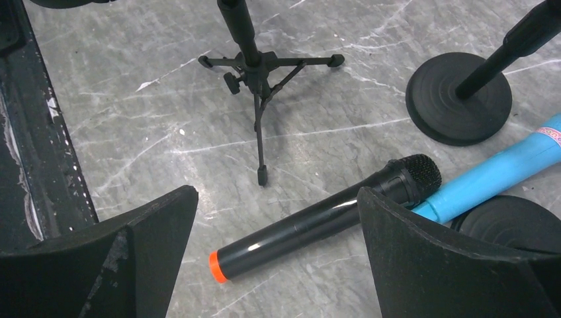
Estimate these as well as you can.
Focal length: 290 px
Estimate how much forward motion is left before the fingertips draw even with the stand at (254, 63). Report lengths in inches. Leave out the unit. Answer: 6.0
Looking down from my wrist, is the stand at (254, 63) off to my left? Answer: Yes
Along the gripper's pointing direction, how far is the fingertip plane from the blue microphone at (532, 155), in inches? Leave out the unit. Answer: 3.8
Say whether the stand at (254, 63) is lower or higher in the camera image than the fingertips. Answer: Higher
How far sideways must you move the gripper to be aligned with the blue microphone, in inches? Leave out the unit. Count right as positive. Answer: +9.6
